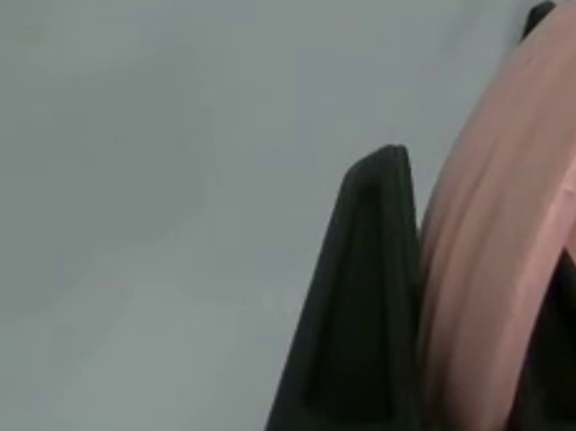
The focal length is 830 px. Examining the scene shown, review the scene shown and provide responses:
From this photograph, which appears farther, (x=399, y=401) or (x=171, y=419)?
(x=171, y=419)

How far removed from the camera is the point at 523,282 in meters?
0.07

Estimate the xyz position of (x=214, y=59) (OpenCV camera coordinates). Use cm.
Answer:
(-2.1, -4.5, 24.6)

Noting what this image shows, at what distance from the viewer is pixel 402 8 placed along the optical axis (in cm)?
27.6

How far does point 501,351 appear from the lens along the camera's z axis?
0.245ft

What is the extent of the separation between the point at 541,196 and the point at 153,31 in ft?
0.56

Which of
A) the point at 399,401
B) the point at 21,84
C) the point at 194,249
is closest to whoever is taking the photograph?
the point at 399,401

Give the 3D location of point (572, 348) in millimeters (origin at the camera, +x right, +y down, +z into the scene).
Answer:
(29, 13, 81)

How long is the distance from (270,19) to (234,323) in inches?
5.70

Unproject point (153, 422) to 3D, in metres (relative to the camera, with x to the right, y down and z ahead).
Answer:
(-0.058, 0.089, 0.364)

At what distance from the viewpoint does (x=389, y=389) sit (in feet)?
0.26

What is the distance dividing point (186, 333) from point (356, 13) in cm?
14.4

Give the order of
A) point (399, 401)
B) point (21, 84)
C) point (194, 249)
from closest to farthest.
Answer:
point (399, 401), point (21, 84), point (194, 249)

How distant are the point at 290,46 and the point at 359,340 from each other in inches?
7.35

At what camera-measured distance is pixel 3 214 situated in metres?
0.24

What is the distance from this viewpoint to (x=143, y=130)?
0.25m

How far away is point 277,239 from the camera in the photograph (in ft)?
1.07

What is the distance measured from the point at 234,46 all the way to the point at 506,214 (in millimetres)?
179

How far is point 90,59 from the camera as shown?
0.22 meters

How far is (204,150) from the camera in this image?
26.9 centimetres

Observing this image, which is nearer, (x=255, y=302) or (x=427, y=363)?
(x=427, y=363)

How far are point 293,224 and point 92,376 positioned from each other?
9.4 cm
